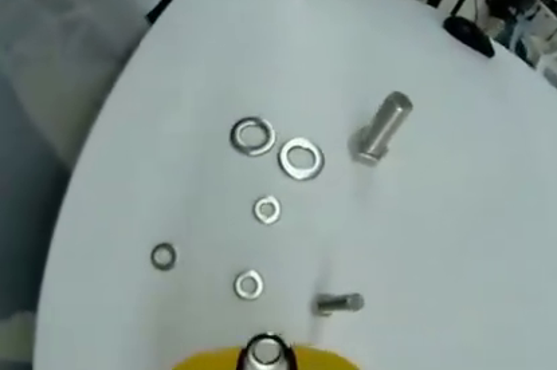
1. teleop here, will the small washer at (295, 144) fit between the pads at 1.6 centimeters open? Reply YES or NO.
NO.
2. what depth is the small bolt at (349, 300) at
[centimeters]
Depth: 12.4 centimeters.
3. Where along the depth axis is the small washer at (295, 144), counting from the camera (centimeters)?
21.5 centimeters from the camera.
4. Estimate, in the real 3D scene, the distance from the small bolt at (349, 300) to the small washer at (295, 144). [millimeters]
Around 134 millimeters.
